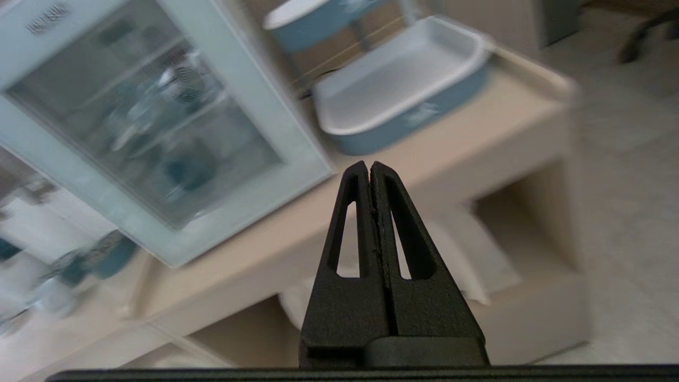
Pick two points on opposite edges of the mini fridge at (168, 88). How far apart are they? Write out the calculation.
Real size ~ 38.5 cm
Edge pixels: (37, 169), (252, 38)
Apparent size = sqrt((252 - 37)**2 + (169 - 38)**2) = 252 px
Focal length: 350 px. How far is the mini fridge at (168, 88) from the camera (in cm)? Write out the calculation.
Depth = focal length * real size / apparent size = 350 * 38.5 / 252 = 53.5 cm
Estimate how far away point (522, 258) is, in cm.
90.9
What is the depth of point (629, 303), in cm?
108.8
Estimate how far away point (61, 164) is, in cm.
53.5
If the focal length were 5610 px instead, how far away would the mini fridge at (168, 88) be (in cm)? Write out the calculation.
Depth = focal length * real size / apparent size = 5610 * 38.5 / 252 = 857.1 cm
